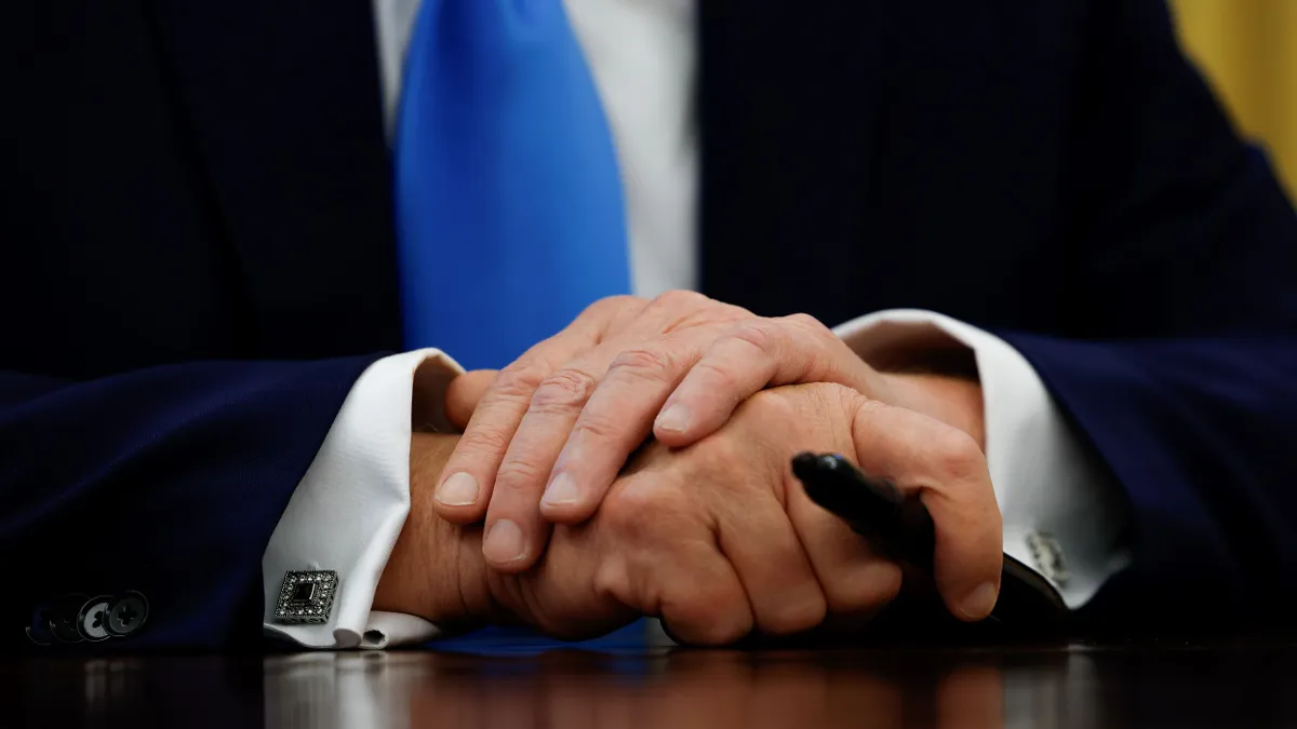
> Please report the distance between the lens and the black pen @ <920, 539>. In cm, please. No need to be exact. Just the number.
63
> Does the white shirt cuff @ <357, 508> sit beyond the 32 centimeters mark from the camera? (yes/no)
Yes.
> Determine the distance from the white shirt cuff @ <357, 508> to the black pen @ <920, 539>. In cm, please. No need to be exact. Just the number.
23
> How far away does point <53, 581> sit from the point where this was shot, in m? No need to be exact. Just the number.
0.70
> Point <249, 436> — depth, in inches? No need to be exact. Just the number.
28
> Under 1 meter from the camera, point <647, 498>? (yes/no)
Yes.
